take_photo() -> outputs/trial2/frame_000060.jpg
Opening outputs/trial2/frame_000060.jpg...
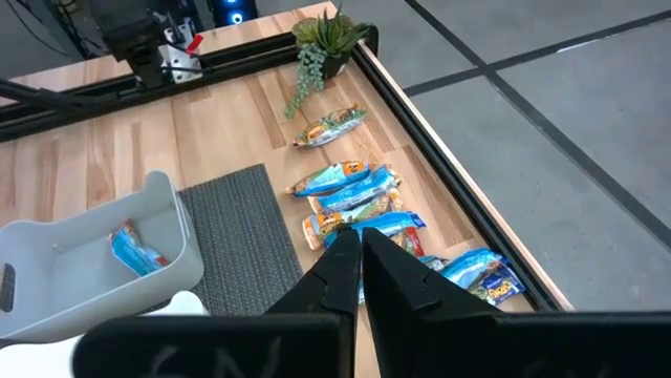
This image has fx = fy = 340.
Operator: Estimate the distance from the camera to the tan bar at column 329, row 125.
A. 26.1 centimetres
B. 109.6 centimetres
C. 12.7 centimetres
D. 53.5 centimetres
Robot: D
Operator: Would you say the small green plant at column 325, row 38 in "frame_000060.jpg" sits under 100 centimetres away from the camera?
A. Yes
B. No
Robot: A
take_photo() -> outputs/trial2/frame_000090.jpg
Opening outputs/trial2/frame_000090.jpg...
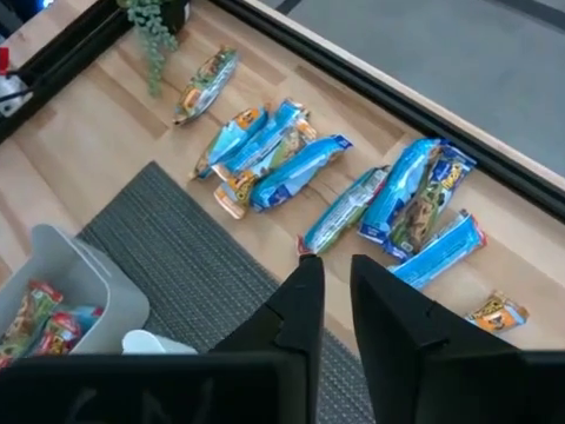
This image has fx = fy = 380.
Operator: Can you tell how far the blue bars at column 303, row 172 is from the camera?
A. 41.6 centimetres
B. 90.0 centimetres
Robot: A
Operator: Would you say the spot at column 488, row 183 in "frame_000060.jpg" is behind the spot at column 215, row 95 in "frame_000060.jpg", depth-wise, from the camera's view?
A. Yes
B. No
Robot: A
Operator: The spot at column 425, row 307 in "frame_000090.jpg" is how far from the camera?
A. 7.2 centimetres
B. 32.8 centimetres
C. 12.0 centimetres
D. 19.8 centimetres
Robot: A
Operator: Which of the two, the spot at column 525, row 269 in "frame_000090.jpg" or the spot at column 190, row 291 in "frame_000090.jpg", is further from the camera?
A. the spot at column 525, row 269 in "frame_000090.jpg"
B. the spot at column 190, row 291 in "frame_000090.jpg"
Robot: B
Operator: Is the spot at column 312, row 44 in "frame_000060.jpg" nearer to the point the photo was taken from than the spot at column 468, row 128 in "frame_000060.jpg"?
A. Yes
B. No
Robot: A
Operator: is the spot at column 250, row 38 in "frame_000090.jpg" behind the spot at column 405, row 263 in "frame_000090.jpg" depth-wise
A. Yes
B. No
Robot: A
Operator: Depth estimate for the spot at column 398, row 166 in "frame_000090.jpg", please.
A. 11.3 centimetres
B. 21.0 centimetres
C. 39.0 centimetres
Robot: C
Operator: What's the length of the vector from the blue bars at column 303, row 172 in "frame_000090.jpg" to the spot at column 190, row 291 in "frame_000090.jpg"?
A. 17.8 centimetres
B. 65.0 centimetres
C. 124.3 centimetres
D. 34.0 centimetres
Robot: A
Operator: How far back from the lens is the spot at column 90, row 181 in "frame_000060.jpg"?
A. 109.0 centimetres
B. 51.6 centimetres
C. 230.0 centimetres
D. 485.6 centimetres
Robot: B
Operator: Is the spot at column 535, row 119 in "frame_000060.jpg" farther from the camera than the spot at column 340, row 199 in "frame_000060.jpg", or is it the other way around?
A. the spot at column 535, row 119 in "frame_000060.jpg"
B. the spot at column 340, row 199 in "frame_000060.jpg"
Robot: A
